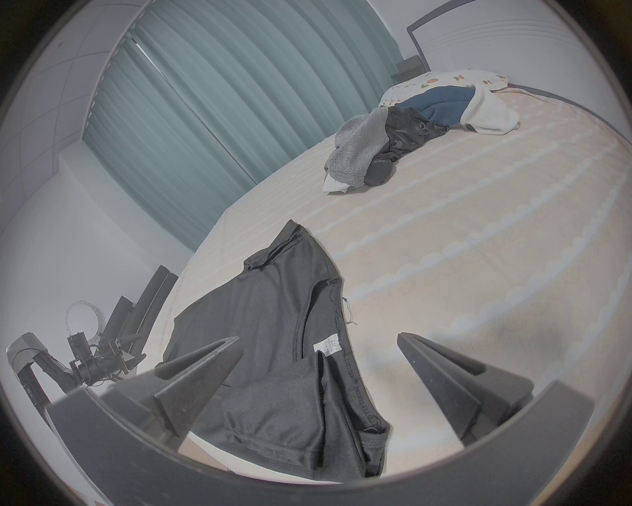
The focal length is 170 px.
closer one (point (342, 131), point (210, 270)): point (342, 131)
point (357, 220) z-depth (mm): 288
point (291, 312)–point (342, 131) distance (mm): 411
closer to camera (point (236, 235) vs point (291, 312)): point (291, 312)
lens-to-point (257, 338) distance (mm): 238
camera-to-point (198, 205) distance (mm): 1711
